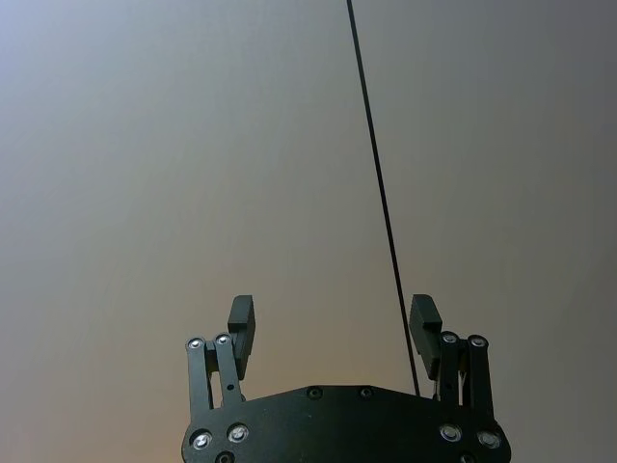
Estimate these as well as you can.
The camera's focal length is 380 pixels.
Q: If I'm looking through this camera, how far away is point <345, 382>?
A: 15.1 in
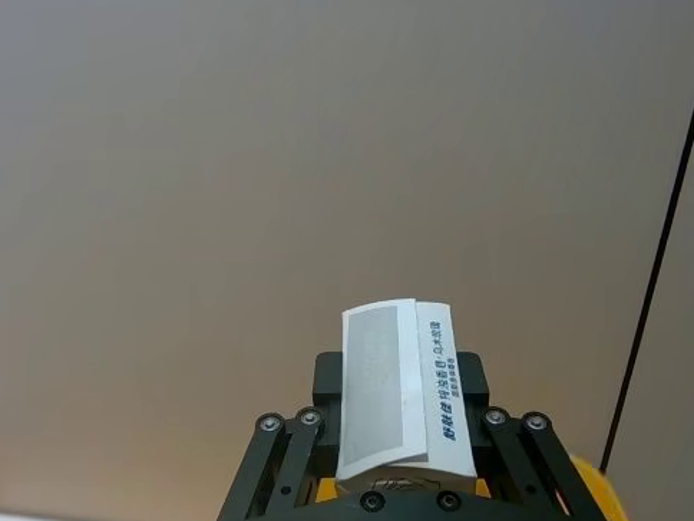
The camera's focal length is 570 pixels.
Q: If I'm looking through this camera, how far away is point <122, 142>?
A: 12.5 in
